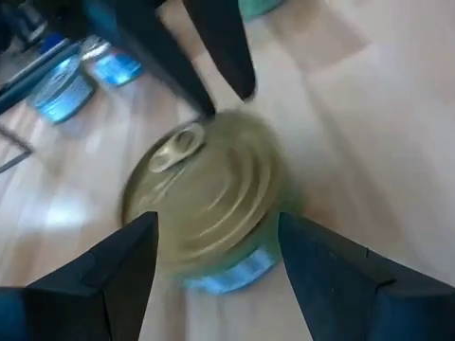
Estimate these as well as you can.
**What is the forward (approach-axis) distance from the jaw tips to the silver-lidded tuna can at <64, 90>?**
Approx. 25.7 centimetres

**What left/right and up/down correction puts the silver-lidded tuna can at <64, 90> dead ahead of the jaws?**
Left by 15.7 centimetres, up by 2.6 centimetres

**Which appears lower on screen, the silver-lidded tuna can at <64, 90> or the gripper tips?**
The gripper tips

